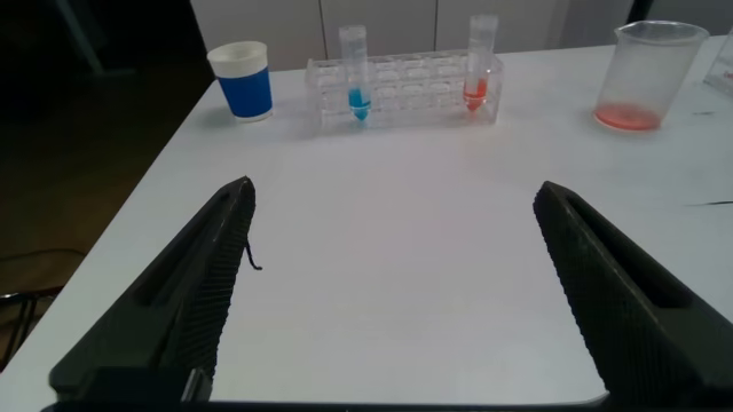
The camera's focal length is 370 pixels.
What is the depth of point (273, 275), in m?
0.314
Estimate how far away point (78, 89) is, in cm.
281.1
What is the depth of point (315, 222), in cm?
36.0
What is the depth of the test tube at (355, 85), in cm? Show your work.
Real span ≈ 10.8 cm
Endpoints: (352, 26), (358, 119)
Apparent span = √((358 − 352)² + (119 − 26)²) = 93 px
Distance from the camera = focal length × real span / apparent span = 370 × 10.8 / 93 = 43.0 cm
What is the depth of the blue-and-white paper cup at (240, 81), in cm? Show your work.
Real span ≈ 10.9 cm
Endpoints: (236, 42), (244, 120)
Apparent span = √((244 − 236)² + (120 − 42)²) = 78 px
Distance from the camera = focal length × real span / apparent span = 370 × 10.9 / 78 = 51.7 cm
